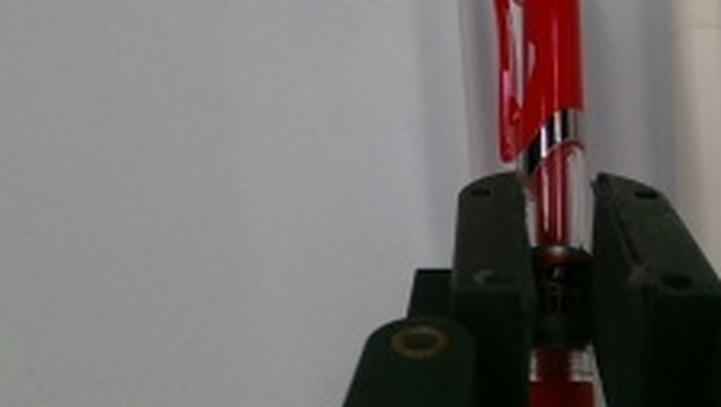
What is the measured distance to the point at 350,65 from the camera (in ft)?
0.522

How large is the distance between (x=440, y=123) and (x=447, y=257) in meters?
0.030

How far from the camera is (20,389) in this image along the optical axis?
154mm

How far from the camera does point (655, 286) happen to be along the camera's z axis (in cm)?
6.5

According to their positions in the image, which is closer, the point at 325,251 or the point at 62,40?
the point at 325,251

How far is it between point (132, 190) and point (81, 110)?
2.4cm

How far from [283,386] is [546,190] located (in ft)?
0.248

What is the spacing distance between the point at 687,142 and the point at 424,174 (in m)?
0.055

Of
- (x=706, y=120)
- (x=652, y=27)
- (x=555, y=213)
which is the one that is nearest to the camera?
(x=555, y=213)

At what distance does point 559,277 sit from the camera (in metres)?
0.088

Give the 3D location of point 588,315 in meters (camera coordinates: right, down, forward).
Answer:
(0.029, 0.015, 0.087)

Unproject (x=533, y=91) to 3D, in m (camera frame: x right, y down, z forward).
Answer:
(0.024, -0.015, 0.093)

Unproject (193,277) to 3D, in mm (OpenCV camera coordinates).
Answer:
(-33, 15, 153)

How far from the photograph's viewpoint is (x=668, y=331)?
2.53 inches

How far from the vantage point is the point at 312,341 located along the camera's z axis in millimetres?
145

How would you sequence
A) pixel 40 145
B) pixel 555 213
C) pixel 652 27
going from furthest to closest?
pixel 40 145
pixel 652 27
pixel 555 213

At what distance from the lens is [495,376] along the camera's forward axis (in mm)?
70

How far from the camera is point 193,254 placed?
0.507 feet

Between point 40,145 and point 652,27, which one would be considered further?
point 40,145

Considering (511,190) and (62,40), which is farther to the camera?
(62,40)

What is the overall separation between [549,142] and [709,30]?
0.066 meters

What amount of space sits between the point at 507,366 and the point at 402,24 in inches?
4.20

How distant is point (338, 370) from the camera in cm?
14.2
